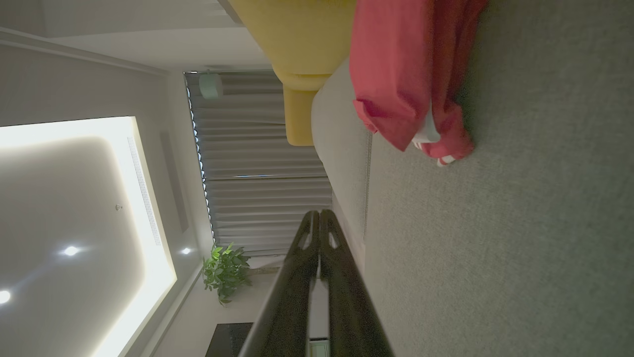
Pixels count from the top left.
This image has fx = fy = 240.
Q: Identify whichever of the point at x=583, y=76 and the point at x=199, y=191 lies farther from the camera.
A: The point at x=199, y=191, by depth.
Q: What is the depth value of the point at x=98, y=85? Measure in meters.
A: The camera is 2.22 meters from the point at x=98, y=85.
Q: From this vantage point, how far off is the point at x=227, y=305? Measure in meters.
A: I'd say 3.27 meters.
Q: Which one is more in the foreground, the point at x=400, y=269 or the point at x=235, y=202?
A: The point at x=400, y=269 is the nearer one.
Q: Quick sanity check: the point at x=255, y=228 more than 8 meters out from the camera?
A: No.
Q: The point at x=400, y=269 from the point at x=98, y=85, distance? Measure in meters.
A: About 3.13 meters.
